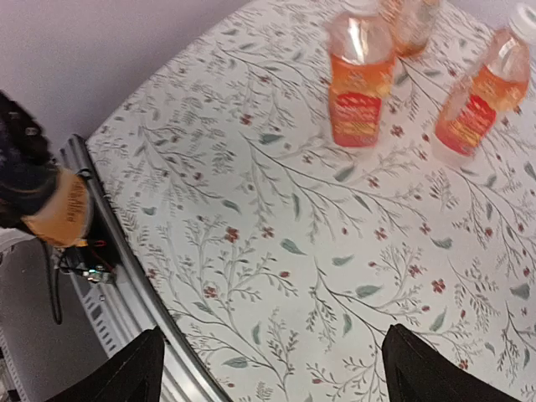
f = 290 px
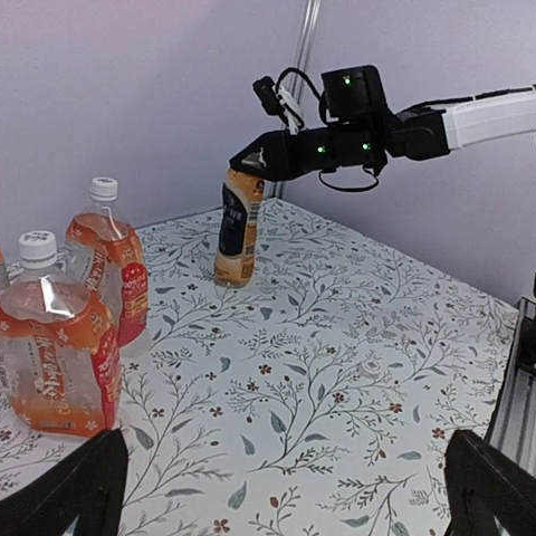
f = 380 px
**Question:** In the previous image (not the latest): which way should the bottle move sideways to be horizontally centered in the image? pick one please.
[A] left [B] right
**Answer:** A

